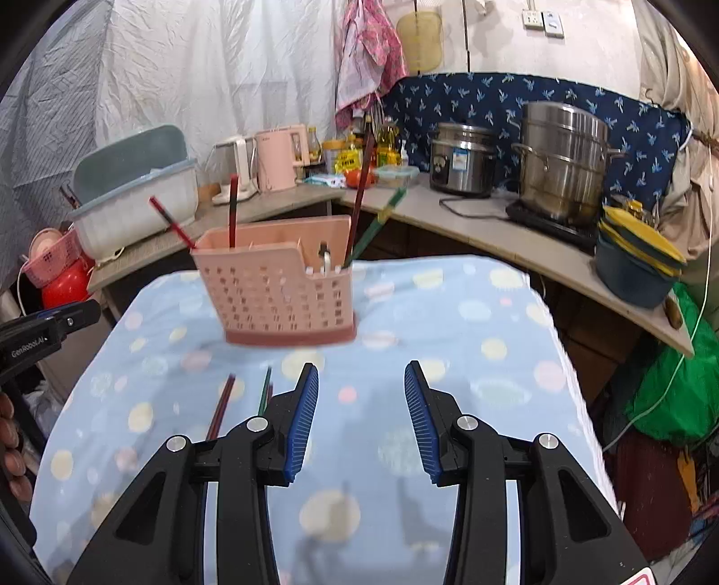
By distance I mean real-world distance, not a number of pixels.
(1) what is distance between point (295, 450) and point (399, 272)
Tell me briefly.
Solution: My estimate is 41 cm.
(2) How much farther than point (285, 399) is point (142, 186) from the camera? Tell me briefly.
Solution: 41 cm farther.
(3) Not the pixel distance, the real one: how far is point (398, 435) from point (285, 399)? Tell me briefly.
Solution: 19 cm or so.
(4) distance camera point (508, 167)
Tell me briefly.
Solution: Close to 96 cm.
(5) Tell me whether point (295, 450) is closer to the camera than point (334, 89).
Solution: yes
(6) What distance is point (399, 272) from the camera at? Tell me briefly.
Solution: 47 cm, roughly.
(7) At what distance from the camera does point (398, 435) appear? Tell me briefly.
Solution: The depth is 25 cm.
